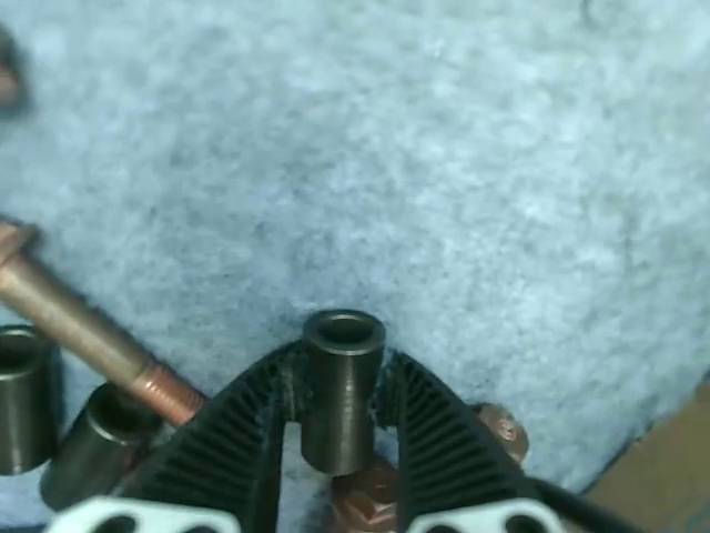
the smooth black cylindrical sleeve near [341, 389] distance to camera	11 centimeters.
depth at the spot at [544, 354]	12 centimeters.
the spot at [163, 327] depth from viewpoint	12 centimeters.
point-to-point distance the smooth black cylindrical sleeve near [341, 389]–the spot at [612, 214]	7 centimeters.
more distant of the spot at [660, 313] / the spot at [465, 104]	The spot at [660, 313].
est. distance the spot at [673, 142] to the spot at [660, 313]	4 centimeters.
